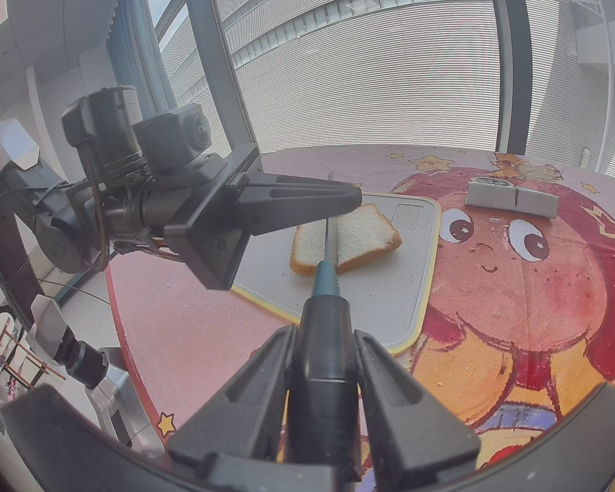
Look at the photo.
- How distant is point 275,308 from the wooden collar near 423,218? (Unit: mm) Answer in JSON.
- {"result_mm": null}
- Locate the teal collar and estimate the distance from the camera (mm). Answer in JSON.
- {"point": [326, 281], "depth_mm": 94}
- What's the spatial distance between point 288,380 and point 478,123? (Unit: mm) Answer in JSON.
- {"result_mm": 939}
